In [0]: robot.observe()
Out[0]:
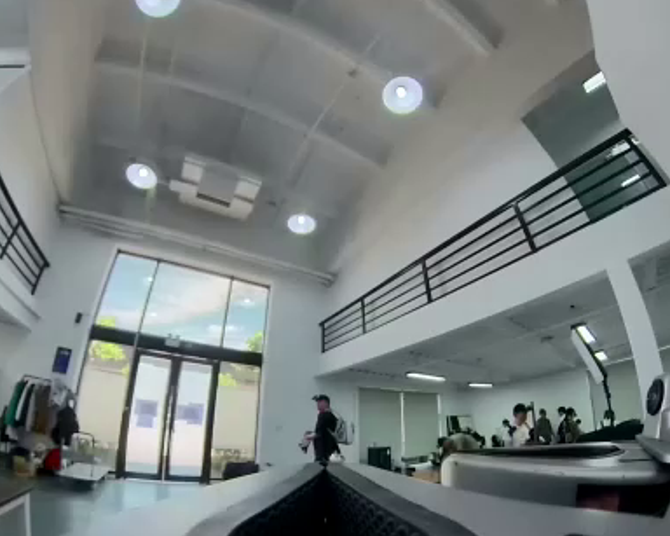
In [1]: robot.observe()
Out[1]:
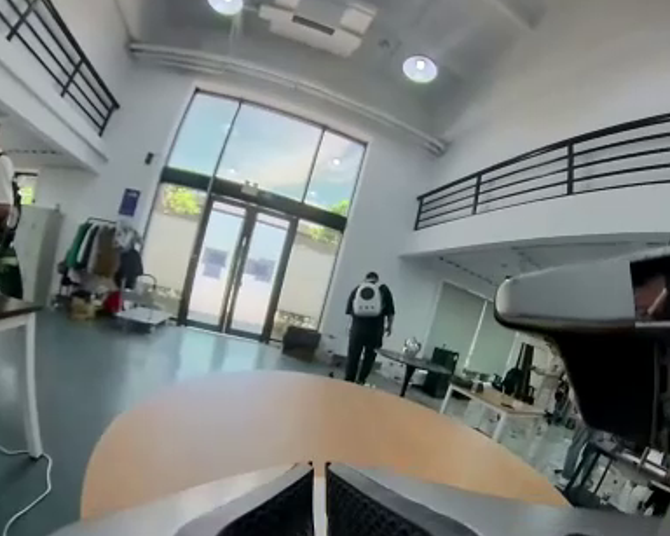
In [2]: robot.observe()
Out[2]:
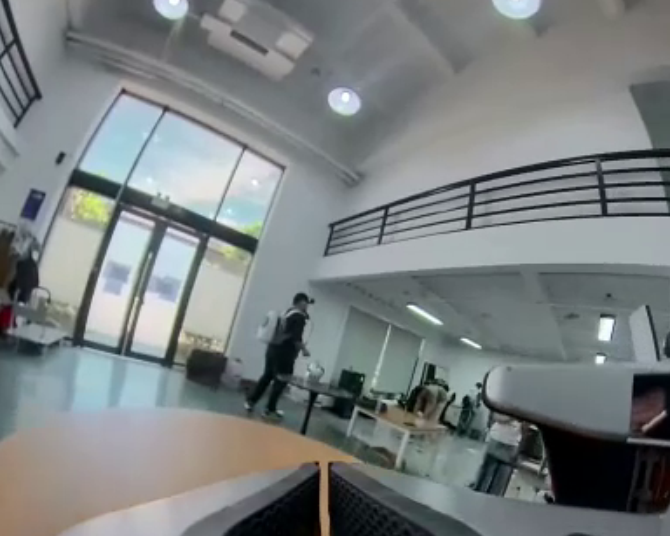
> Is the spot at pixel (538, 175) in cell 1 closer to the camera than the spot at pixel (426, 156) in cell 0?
yep
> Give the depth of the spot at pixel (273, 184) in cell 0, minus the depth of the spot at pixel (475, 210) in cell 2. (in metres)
1.90 m
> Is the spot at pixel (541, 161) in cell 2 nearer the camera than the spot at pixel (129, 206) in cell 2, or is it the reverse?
the spot at pixel (541, 161) in cell 2
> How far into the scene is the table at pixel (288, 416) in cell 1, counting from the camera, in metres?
0.49 m
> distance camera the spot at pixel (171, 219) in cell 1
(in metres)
3.79 m
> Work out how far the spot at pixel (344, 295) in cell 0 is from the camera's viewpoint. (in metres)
5.11 m
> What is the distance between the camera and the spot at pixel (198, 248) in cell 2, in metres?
3.90 m
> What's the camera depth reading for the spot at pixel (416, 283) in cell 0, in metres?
3.70 m
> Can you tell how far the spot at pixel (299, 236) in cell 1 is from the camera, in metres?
4.40 m
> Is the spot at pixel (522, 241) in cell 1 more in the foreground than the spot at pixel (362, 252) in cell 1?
yep
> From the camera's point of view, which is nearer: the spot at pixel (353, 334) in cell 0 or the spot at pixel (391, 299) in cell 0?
the spot at pixel (391, 299) in cell 0
